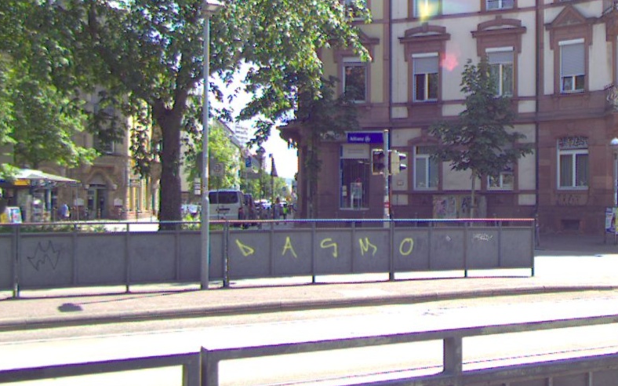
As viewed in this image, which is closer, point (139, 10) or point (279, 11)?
point (279, 11)

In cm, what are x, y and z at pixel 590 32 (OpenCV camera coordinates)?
(1101, -607, 2915)

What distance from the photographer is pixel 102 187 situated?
223ft

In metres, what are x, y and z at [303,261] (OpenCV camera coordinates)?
(-0.05, 1.05, 12.47)

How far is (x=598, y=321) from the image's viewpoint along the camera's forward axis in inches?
343

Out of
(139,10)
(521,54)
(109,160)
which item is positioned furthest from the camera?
(109,160)

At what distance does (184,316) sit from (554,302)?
496 centimetres

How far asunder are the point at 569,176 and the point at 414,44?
8817mm

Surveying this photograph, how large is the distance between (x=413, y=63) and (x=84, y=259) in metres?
24.5

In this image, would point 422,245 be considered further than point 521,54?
No

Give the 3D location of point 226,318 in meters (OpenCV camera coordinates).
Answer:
(-0.96, 1.44, 9.47)

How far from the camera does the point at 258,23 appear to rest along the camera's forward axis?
1963 centimetres

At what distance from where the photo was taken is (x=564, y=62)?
30044 mm

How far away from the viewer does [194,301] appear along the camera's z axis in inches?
388

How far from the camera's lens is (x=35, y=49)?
1657 centimetres

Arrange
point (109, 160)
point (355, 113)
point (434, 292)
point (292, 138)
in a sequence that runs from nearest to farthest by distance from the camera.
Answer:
point (434, 292), point (355, 113), point (292, 138), point (109, 160)

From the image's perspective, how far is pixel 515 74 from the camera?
31.4m

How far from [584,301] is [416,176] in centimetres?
2365

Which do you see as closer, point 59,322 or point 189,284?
point 59,322

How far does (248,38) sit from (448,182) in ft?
49.2

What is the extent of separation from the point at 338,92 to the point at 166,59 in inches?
499

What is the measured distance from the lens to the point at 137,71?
22.0 meters

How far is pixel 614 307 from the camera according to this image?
9.94m
